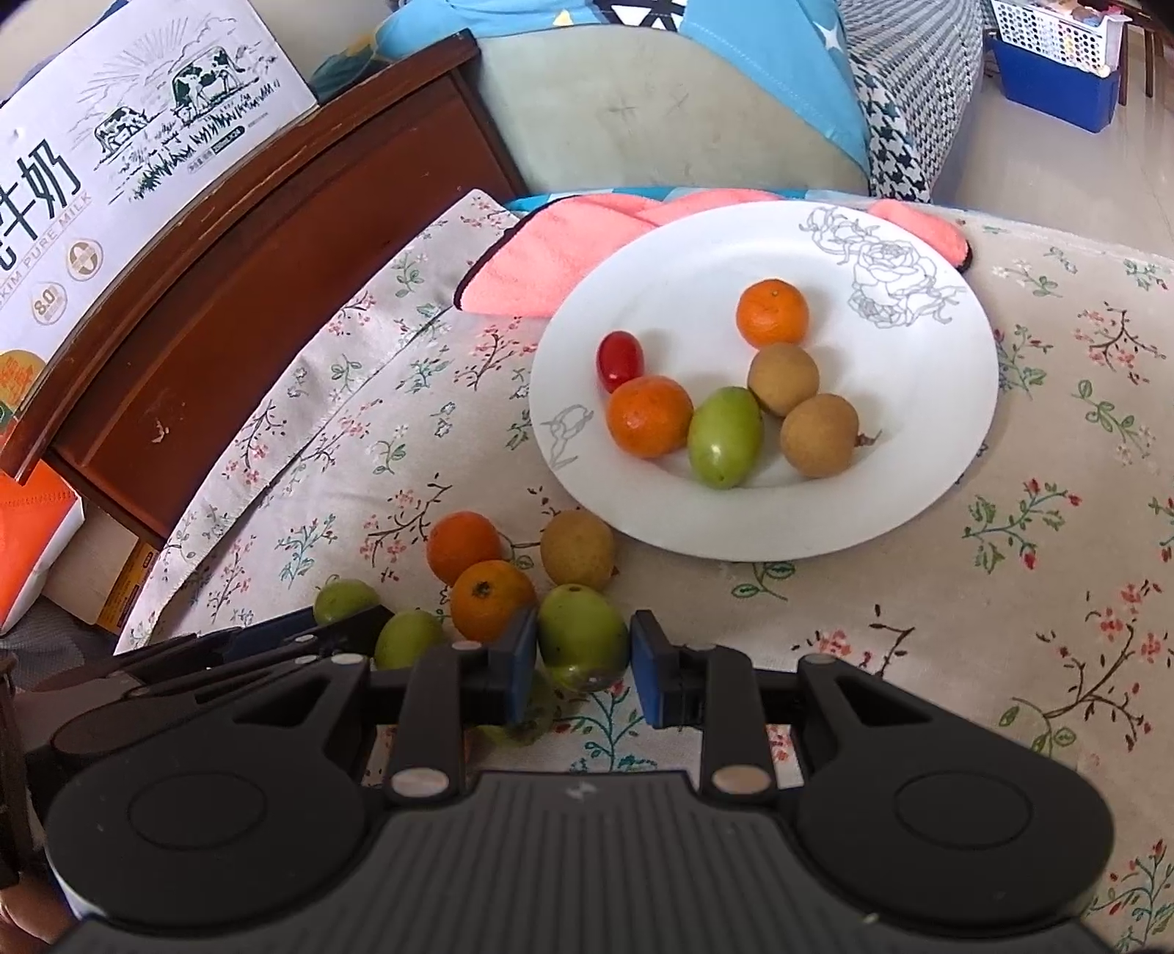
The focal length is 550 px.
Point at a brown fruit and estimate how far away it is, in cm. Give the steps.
Location: (578, 549)
Edges: (540, 543), (616, 554)
Apparent size = sqrt((616 - 540)**2 + (554 - 543)**2) = 77 px
Actual size ~ 2.7 cm
Distance = focal length * actual size / apparent size = 550 * 2.7 / 77 = 19.3 cm
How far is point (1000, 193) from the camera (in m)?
0.689
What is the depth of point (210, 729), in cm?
5.8
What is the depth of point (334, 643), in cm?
17.1
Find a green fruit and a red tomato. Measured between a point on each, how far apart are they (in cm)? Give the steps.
Green fruit: at (725, 437), depth ~ 17.7 cm
Red tomato: at (621, 360), depth ~ 22.3 cm
Difference in the image plane ~ 4.8 cm
Depth difference = 22.3 - 17.7 = 4.6 cm
Distance = sqrt(difference in the image plane**2 + depth difference**2) = sqrt(4.8**2 + 4.6**2) = 6.6 cm
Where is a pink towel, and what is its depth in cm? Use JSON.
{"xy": [544, 257], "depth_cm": 30.1}
